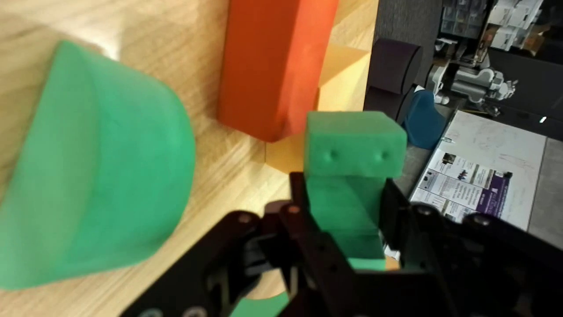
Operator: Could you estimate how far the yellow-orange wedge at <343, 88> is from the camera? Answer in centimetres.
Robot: 20.4 centimetres
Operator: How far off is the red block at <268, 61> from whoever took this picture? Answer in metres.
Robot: 0.147 metres
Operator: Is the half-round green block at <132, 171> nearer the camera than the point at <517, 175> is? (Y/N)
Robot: Y
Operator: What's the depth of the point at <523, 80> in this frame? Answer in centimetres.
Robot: 492.7 centimetres
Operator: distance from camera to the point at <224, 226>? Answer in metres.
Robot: 0.112 metres
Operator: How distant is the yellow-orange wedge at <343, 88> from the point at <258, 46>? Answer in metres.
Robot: 0.076 metres
